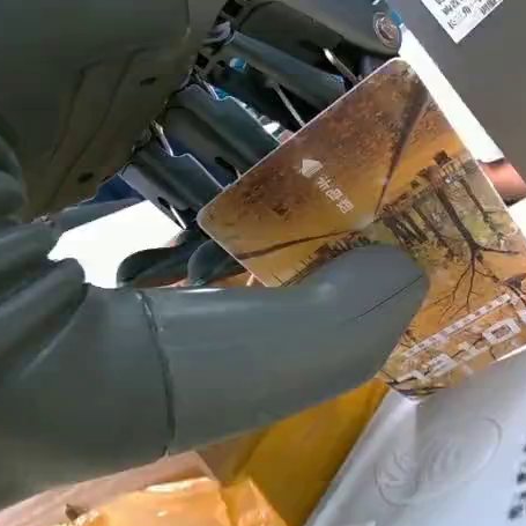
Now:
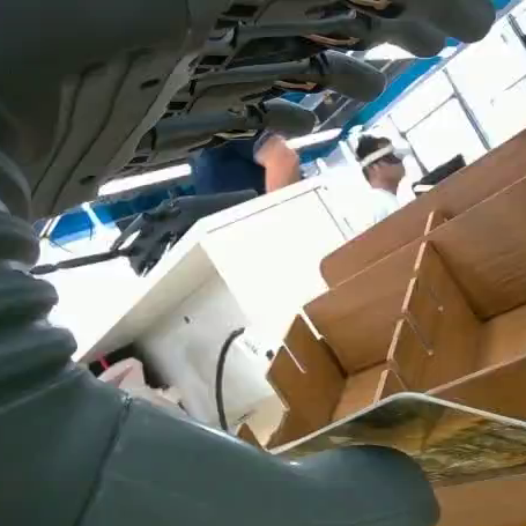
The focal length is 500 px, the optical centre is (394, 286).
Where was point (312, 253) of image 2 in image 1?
hidden
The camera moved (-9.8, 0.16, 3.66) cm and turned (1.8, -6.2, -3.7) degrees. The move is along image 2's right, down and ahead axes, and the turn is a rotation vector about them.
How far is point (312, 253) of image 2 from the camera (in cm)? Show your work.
In image 1: hidden, so can't triangulate
Estimated depth ~ 57.1 cm
